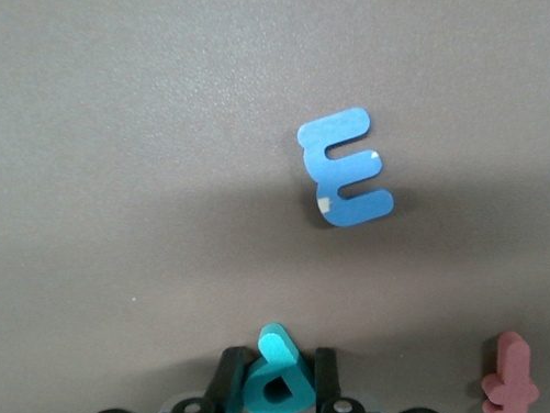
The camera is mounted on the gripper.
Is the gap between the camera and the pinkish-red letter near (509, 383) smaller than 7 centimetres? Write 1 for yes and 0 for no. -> 0
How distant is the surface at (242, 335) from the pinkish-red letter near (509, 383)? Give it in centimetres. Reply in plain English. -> The distance separating the pinkish-red letter near (509, 383) and the surface at (242, 335) is roughly 9.7 centimetres.
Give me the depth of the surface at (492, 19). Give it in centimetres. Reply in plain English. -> The range from the camera to the surface at (492, 19) is 13.4 centimetres.
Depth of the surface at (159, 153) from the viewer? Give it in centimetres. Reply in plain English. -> The camera is separated from the surface at (159, 153) by 15.1 centimetres.
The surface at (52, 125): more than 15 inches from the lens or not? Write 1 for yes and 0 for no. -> 0
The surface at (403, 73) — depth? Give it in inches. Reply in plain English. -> Relative to the camera, the surface at (403, 73) sits at a depth of 5.5 inches.
